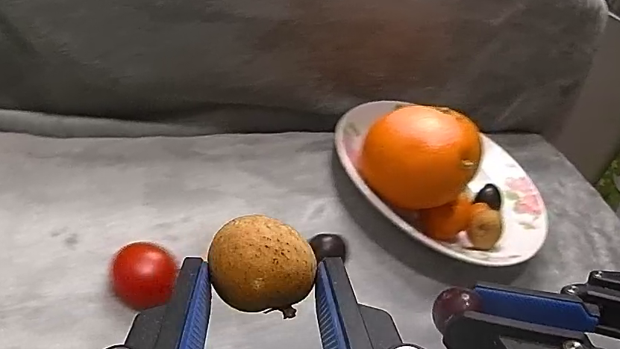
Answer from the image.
[request] Where would you grab the red tomato at (142, 268), its right or left side, to pull it in toward the middle of the image?
[reply] right
[request] A rangefinder aimed at the red tomato at (142, 268) accidentally measured the brown speckled fruit at (262, 264) instead. Is the resulting reading for the red tomato at (142, 268) too low or too high?
[reply] too low
[request] Picture this frame reflected across its vertical center line. On which side of the brown speckled fruit at (262, 264), right or left, does the red tomato at (142, 268) land?
[reply] right
[request] After exchanging the positions of the red tomato at (142, 268) and the brown speckled fruit at (262, 264), would the camera see the brown speckled fruit at (262, 264) as the nearer of the two?
[reply] no
